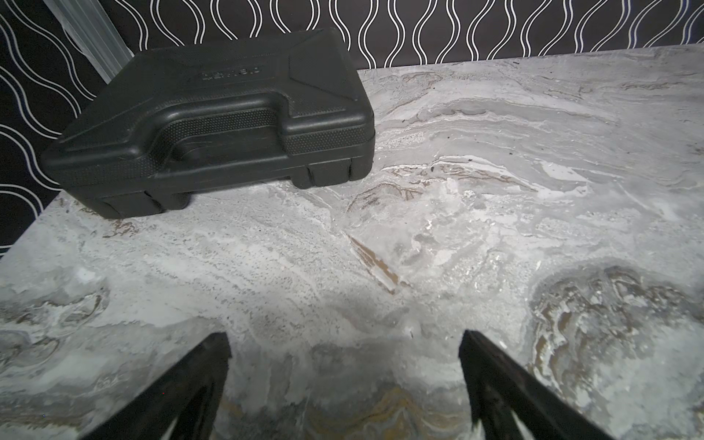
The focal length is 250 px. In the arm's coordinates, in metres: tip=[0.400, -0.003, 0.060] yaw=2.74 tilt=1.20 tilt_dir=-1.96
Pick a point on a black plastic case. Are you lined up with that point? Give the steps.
Black plastic case: at (213, 113)
Spot straight below the gripper: (350, 376)
Error right in the picture ≈ -0.105 m
Error up in the picture ≈ 0.158 m
Picture right, in the arm's axes = (cos(yaw), sin(yaw)) = (cos(2.74), sin(2.74)) = (-0.920, 0.391)
Picture up, in the arm's axes = (-sin(yaw), cos(yaw)) = (-0.391, -0.920)
Move = error right · picture right + error up · picture up = -0.105 · (-0.920, 0.391) + 0.158 · (-0.391, -0.920) = (0.035, -0.186) m
New position = tip + move = (0.400, -0.003) + (0.035, -0.186) = (0.435, -0.189) m
Length of the move = √(0.035² + (-0.186)²) = 0.189 m
Lined up (within 0.02 m)? 0.189 ≥ 0.02, so no
